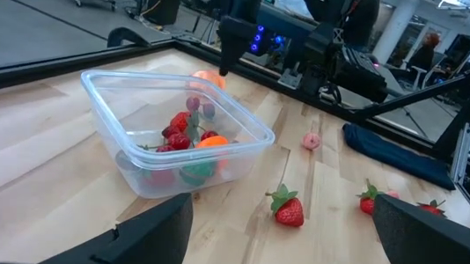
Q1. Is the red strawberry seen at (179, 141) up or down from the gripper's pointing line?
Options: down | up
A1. down

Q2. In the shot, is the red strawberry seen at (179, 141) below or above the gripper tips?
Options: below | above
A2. above

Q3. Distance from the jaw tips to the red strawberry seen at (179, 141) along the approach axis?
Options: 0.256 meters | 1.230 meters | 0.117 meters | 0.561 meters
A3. 0.256 meters

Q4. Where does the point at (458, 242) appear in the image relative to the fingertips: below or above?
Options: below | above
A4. below

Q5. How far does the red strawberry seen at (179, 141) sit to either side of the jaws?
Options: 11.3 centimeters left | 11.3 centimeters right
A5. 11.3 centimeters left

